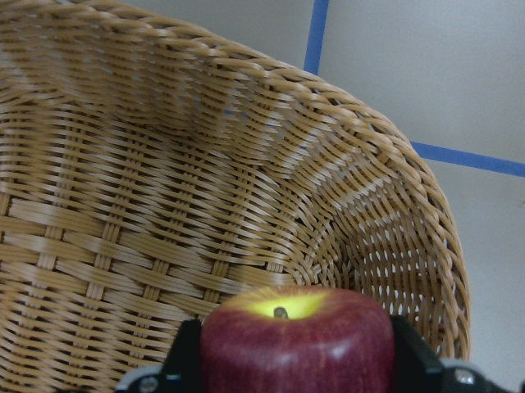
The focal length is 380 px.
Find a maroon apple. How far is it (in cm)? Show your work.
Position in the image: (276, 339)
Endpoints: (201, 339), (394, 339)
Span in pixels = 394 − 201 = 193 px
Actual span ≈ 7.0 cm
Depth = focal length × actual span / span in pixels = 380 × 7.0 / 193 = 13.8 cm
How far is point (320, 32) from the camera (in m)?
0.256
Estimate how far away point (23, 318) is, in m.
0.211
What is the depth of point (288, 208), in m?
0.240
